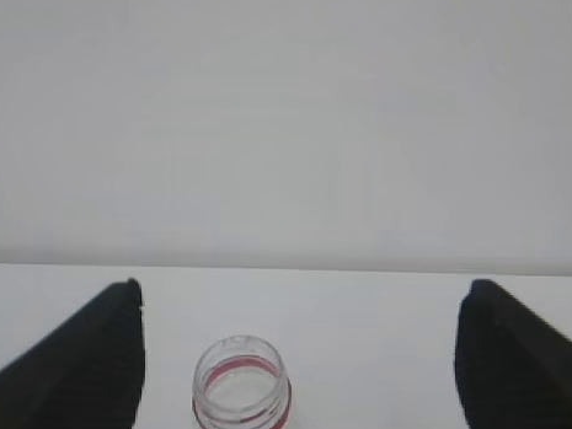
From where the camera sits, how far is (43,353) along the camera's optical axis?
8.9 centimetres

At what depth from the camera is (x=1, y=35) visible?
1.405 feet

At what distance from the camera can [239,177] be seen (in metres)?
0.498

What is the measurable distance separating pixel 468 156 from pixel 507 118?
0.140ft

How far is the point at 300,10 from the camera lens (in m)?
0.398

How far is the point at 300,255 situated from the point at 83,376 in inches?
18.27

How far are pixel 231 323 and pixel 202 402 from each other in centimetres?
30.8

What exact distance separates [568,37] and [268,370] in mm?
326

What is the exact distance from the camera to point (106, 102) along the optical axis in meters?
0.461

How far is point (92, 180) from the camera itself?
0.513 meters

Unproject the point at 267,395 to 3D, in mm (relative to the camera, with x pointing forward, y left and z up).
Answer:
(191, 6, -56)

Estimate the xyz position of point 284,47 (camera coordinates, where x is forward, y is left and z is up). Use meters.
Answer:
(0.417, 0.001, 0.117)

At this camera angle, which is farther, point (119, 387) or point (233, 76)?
point (233, 76)

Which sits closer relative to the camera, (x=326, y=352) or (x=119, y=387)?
(x=119, y=387)

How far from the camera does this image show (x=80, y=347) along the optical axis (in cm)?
9.1

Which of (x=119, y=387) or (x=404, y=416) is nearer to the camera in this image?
(x=119, y=387)

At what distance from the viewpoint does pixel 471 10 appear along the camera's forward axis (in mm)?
389
